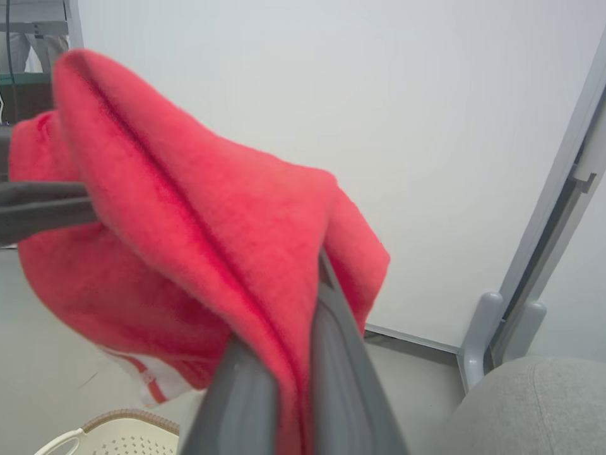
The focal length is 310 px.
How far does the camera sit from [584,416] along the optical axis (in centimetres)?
27.6

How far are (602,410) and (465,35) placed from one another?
50.7 cm

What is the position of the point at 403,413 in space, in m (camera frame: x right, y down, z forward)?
(0.206, 0.382, 0.630)

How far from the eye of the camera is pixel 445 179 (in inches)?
22.16

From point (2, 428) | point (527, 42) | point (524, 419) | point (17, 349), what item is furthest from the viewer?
point (17, 349)

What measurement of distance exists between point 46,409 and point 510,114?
98.8 centimetres

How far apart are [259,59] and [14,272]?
0.985 m

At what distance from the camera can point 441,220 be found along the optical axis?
0.595 m

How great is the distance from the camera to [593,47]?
42.6 centimetres

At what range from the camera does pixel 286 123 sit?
0.605m

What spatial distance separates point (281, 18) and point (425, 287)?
59.3 cm

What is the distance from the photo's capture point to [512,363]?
1.250 ft

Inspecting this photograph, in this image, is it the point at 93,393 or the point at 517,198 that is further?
the point at 93,393

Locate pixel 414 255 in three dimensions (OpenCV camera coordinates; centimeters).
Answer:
(22.9, 5.8, 64.0)

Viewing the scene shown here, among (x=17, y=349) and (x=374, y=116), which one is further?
(x=17, y=349)

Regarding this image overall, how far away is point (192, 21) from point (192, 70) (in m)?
0.086

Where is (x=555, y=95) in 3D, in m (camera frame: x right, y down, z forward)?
(0.390, -0.204, 0.464)

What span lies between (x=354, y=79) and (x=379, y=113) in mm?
73

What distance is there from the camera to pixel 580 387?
0.307m

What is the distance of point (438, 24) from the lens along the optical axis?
473 mm

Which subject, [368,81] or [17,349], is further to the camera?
[17,349]

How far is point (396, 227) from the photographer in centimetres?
62.8

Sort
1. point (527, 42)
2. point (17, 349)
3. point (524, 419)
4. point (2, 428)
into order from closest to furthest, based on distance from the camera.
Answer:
point (524, 419) < point (527, 42) < point (2, 428) < point (17, 349)
